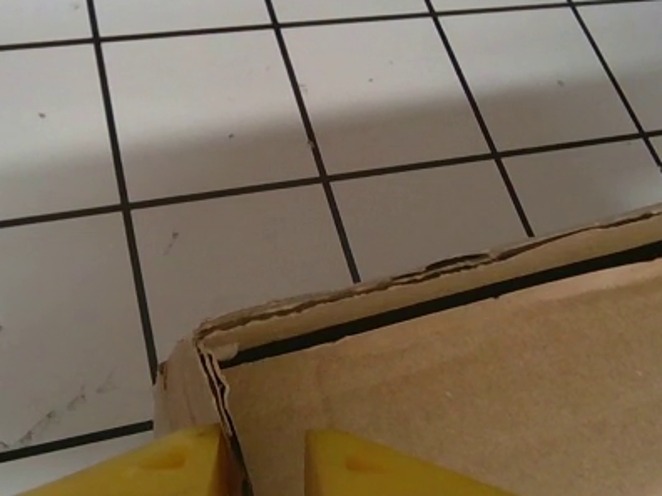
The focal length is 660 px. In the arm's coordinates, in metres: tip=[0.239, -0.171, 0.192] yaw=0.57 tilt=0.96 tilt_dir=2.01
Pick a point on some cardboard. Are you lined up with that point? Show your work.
Cardboard: pixel (600, 369)
Spot straight below the gripper: (250, 471)
Error right in the image ≈ 0.071 m
Error up in the image ≈ 0.021 m
Image right, in the arm's axes = (cos(yaw), sin(yaw)) = (cos(0.57), sin(0.57)) = (0.842, 0.540)
Image up, in the arm's axes = (-sin(yaw), cos(yaw)) = (-0.540, 0.842)
Move = error right · image right + error up · image up = 0.071 · (0.842, 0.540) + 0.021 · (-0.540, 0.842) = (0.048, 0.056) m
New position = tip + move = (0.239, -0.171) + (0.048, 0.056) = (0.287, -0.115) m
Length of the move = √(0.048² + 0.056²) = 0.074 m
Lined up (within 0.02 m)? 0.074 ≥ 0.02, so no
